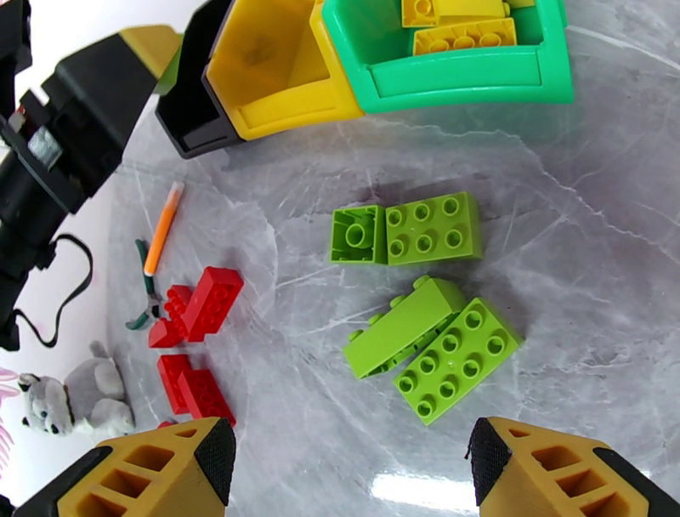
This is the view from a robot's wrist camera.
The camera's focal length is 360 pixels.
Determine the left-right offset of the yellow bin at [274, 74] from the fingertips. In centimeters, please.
7 centimetres left.
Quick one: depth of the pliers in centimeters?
Around 40 centimetres.
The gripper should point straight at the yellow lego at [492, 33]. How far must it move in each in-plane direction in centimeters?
8 centimetres right, 12 centimetres up.
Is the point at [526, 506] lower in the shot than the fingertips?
Yes.
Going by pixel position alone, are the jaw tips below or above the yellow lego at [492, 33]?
Below.
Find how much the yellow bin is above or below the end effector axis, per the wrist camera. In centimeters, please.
10 centimetres up.
